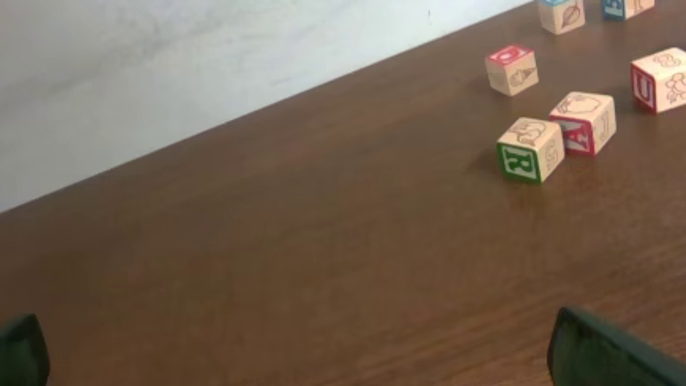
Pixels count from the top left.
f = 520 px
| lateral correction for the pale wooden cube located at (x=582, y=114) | Right. |
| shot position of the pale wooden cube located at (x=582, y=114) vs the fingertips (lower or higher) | Higher. |
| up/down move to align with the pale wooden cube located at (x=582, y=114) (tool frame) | Down: 53 millimetres. |
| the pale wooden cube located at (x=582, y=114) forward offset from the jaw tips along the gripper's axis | 247 millimetres. |
